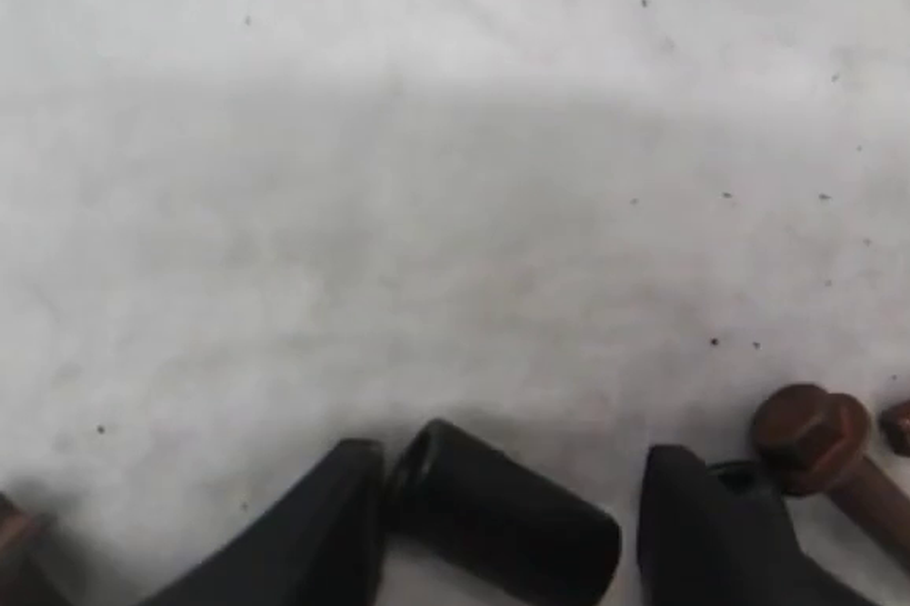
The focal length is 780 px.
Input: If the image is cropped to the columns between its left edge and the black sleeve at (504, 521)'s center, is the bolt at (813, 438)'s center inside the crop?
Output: no
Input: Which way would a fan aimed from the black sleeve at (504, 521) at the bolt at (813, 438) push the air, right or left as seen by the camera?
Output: right
